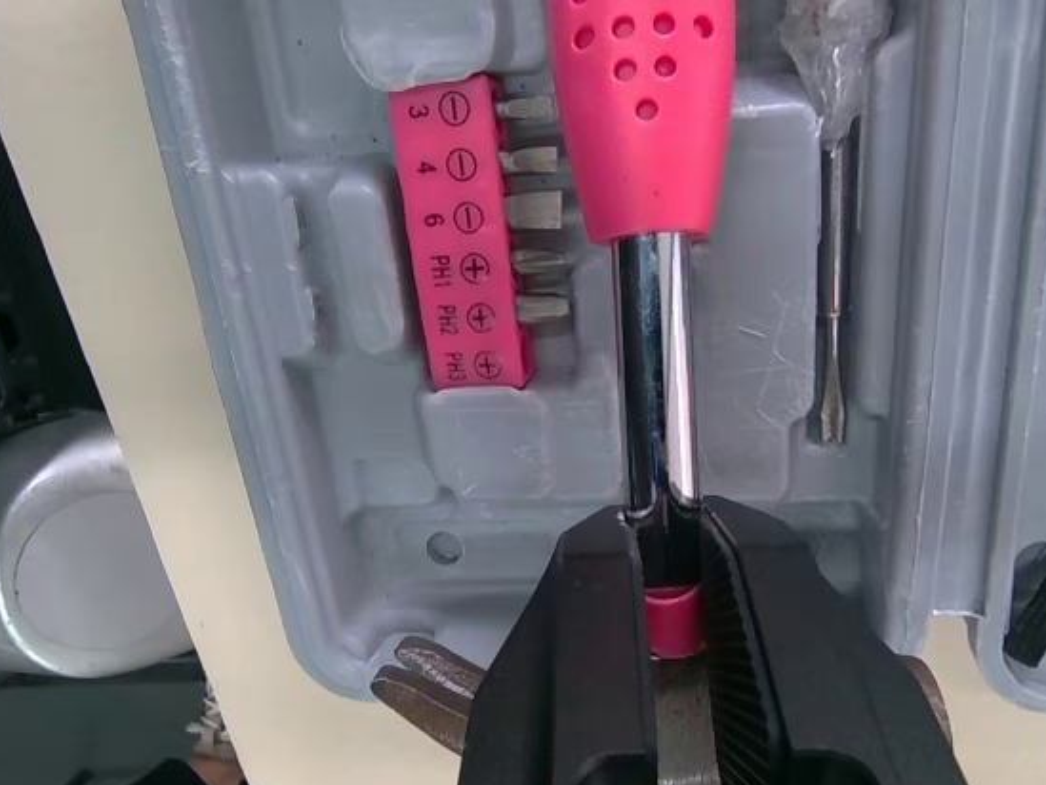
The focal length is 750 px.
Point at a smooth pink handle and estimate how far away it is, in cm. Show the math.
Pixel: (644, 67)
Opposite edges: (564, 121), (728, 121)
Size in the image = 728 − 564 = 164 px
Physical size ≈ 2.0 cm
Distance from the camera = focal length × physical size / size in the image = 750 × 2.0 / 164 = 9.1 cm
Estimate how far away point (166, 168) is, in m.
0.11
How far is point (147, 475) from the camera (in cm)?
15.5
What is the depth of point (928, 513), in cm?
12.1
